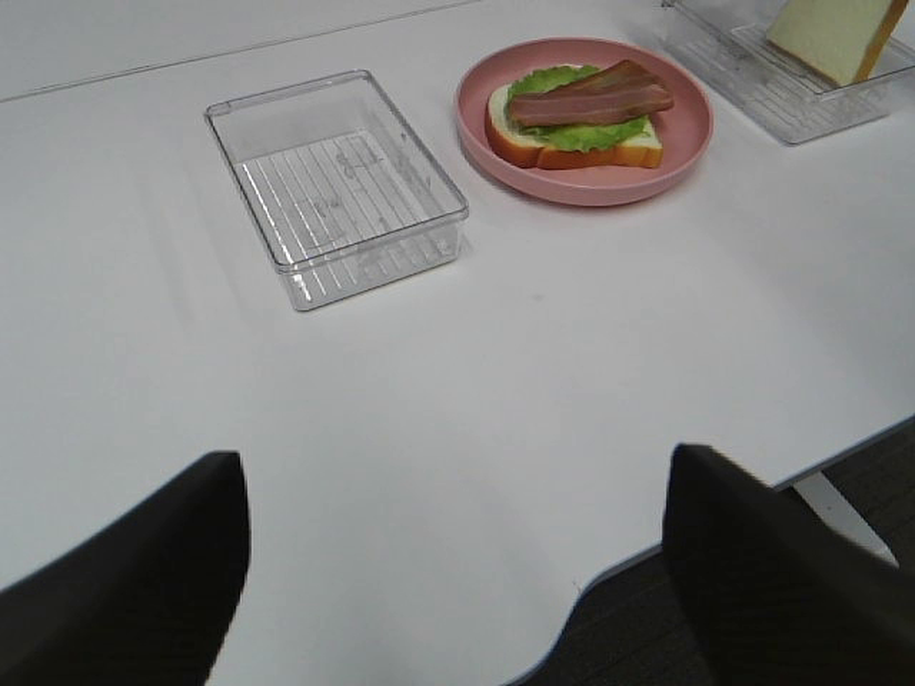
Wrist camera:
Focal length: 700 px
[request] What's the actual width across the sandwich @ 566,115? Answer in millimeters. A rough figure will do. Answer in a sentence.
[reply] The real width of the sandwich @ 566,115 is roughly 136 mm.
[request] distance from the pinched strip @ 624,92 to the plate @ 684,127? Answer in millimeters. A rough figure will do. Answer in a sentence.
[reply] The plate @ 684,127 lies at a distance from the pinched strip @ 624,92 of about 61 mm.
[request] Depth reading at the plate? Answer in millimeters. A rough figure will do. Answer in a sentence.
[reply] The z-distance from the camera to the plate is 586 mm.
